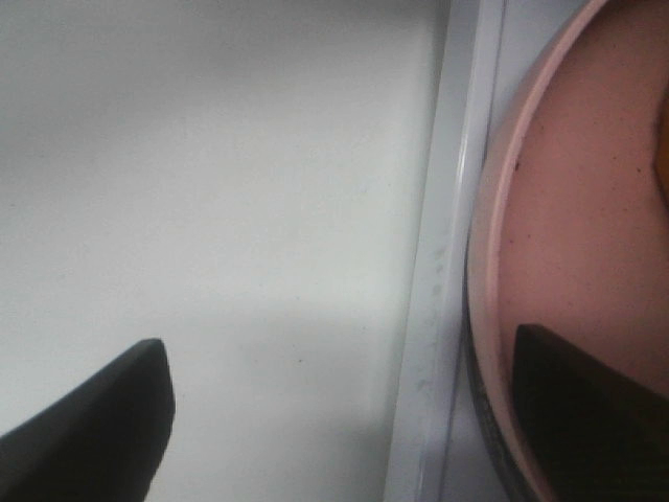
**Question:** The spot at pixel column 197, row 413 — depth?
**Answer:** 193 millimeters.

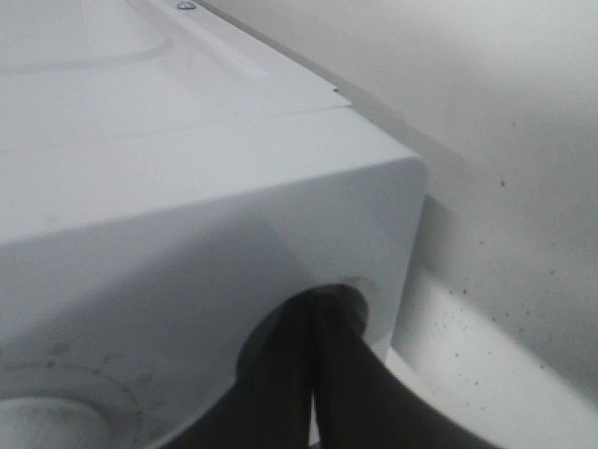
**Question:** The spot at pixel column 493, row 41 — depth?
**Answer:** 103 millimeters.

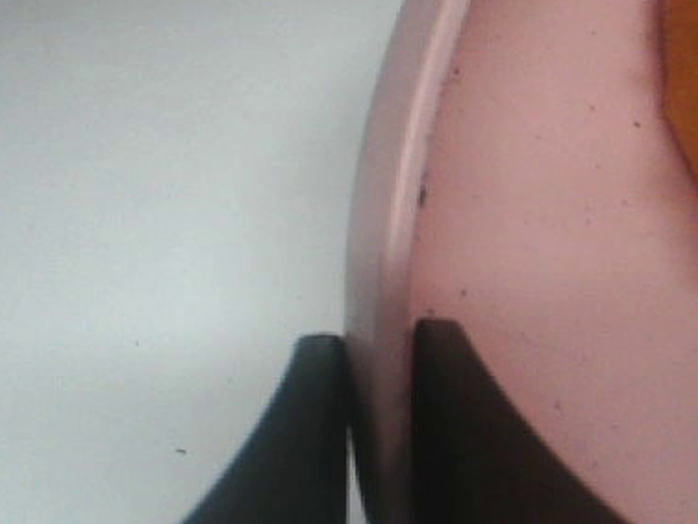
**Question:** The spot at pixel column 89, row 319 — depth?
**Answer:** 222 millimeters.

